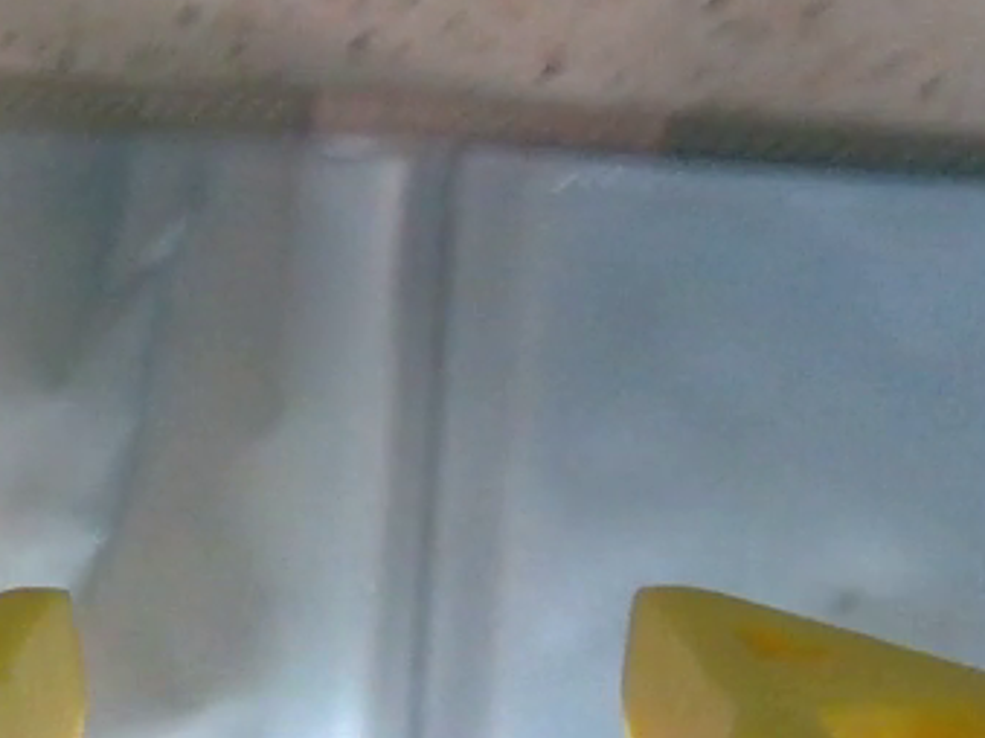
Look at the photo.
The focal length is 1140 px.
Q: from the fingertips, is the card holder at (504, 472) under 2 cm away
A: no
